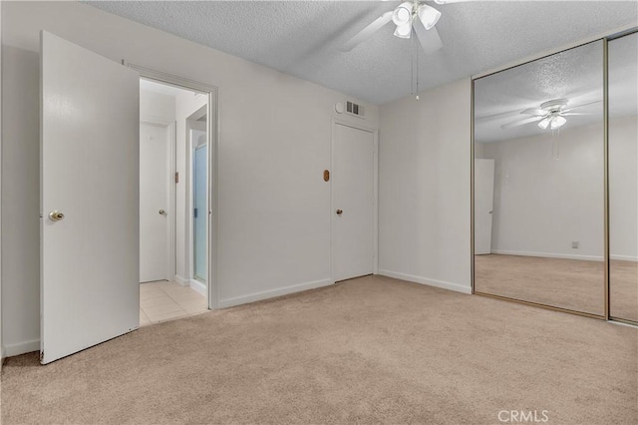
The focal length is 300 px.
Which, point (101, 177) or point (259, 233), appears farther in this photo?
point (259, 233)

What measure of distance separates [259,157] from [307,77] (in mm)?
1134

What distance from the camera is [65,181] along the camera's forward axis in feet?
6.45

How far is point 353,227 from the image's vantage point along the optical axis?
421 centimetres

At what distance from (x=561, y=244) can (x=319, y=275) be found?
2.51 meters

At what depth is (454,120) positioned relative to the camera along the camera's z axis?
143 inches

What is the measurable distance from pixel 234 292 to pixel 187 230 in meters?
1.35

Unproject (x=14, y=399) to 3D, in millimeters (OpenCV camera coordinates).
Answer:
(-1521, 934, 1507)

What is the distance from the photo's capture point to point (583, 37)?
2.66 metres

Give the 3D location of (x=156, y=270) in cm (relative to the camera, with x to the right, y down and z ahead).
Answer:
(-222, 79, 411)

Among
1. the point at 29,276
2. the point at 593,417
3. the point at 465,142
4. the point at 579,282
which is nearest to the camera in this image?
the point at 593,417

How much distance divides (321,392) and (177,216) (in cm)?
328

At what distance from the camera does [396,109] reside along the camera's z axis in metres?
4.26

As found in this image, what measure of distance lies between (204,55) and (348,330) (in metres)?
2.77

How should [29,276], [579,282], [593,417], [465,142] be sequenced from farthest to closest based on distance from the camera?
[465,142] > [579,282] > [29,276] > [593,417]

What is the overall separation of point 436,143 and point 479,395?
2.97 metres

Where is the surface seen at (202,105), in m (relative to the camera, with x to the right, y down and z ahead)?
(-1.33, -1.22, 3.45)

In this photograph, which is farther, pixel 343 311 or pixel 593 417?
pixel 343 311

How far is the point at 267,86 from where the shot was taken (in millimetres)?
3244

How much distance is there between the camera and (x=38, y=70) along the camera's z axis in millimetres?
2066

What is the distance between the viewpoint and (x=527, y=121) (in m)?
3.04

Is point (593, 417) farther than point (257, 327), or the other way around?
point (257, 327)

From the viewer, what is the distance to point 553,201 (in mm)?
2922
